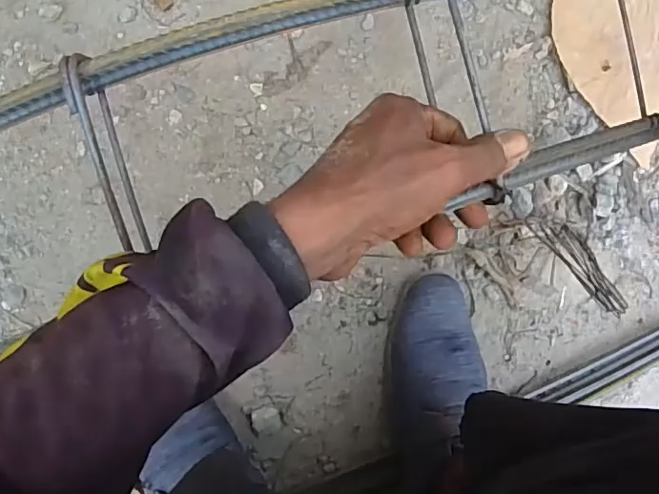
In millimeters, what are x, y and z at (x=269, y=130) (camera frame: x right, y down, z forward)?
(-59, -109, 549)

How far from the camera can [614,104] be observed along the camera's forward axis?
0.628 meters

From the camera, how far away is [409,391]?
1.806 ft

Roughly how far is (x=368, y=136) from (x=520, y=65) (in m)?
0.409

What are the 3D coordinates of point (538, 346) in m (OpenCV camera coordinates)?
(0.237, 0.116, 0.636)

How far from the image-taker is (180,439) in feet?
1.659

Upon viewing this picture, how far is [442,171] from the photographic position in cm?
26.4

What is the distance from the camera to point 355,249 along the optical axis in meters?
0.273

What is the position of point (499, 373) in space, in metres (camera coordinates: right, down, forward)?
(0.185, 0.141, 0.622)

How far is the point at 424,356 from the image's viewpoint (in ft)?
1.832

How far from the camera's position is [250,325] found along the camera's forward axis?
0.778 ft

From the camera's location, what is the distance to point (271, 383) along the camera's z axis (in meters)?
0.565

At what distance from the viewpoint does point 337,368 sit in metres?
0.583
